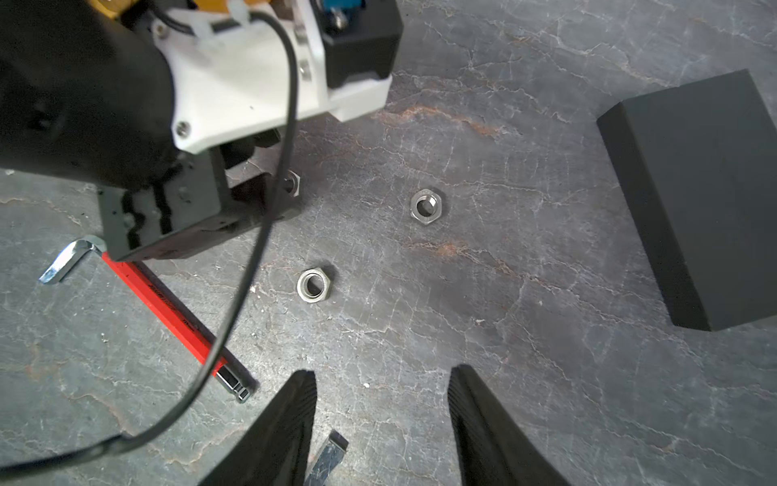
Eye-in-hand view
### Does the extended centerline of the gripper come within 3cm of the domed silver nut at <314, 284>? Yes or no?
no

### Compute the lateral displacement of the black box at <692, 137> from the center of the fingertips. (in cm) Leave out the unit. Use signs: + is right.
22.4

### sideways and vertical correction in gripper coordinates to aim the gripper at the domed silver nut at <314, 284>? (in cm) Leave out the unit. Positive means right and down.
(-5.5, 3.8)

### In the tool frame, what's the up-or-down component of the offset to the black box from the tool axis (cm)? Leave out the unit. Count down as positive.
-5.9

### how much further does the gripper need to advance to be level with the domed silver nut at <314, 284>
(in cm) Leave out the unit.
11.2

